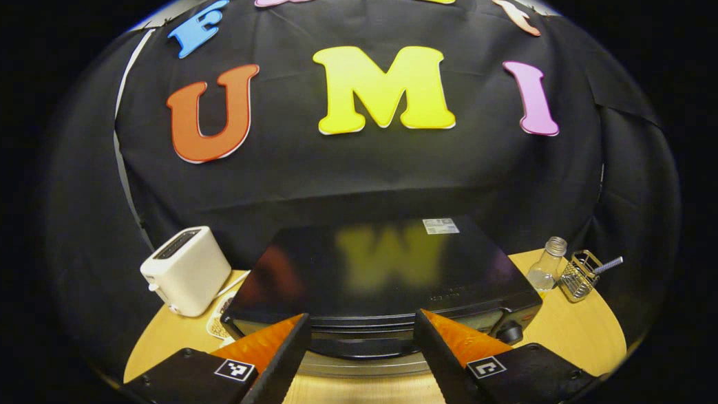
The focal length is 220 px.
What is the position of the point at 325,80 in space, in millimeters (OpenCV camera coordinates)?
(-80, -336, 452)

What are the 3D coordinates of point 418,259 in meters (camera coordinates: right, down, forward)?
(0.065, 0.071, 0.227)

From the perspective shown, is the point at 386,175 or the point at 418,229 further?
the point at 386,175

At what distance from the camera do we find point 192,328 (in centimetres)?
28.8

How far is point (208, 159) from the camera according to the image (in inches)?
18.74

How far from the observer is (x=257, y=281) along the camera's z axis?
8.26 inches

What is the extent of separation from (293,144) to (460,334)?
20.33 inches

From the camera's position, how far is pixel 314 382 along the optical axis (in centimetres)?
21.2

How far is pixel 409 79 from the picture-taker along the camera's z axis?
0.46 m

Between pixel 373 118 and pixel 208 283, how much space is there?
576 mm

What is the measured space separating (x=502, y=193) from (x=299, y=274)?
1.864 ft

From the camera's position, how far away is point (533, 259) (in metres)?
0.42

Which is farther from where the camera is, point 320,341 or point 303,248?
point 303,248

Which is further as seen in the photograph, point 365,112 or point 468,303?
point 365,112

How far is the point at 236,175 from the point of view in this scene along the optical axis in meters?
0.50

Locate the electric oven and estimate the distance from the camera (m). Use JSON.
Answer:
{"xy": [379, 274], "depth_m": 0.210}

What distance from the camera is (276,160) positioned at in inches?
19.80

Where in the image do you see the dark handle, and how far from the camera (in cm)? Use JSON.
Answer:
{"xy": [365, 347], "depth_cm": 15.0}

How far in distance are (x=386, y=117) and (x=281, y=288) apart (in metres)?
0.46
